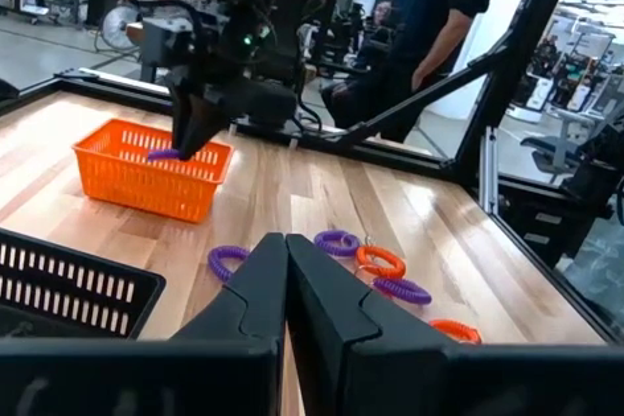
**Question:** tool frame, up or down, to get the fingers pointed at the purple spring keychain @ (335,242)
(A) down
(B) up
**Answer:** A

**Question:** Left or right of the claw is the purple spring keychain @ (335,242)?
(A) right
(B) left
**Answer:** A

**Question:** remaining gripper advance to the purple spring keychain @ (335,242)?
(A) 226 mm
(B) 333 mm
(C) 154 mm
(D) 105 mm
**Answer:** B

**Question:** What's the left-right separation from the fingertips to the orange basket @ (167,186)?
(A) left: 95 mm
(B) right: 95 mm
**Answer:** A

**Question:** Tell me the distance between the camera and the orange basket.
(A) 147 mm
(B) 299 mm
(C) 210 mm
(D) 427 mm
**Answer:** D

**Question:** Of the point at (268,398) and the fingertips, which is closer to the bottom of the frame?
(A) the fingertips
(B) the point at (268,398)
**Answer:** B

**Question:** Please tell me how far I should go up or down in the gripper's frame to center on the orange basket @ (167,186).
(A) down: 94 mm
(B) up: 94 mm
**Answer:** A

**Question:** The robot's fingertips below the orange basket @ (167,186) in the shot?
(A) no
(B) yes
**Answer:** B

